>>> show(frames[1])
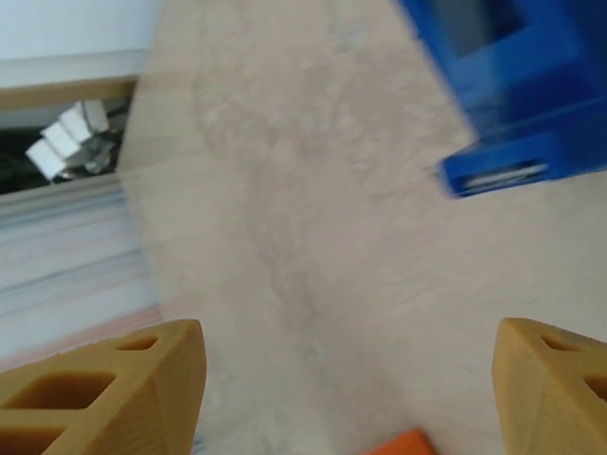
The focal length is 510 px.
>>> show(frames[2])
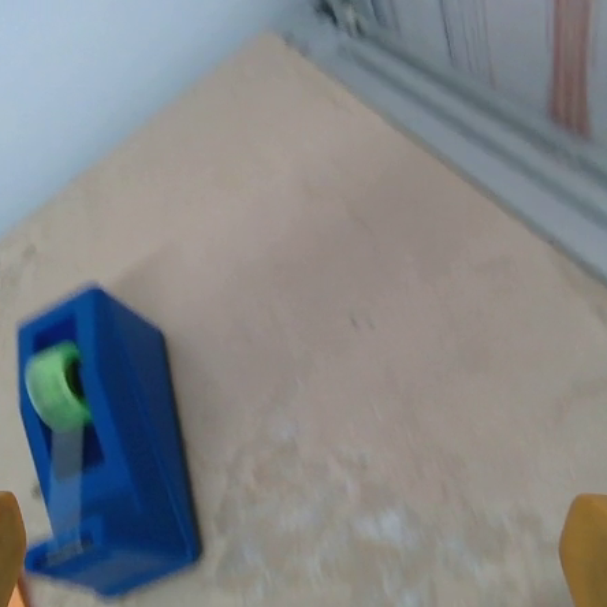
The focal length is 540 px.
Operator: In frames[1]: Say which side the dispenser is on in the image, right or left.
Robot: Right.
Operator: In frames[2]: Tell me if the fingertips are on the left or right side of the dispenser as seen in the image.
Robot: Right.
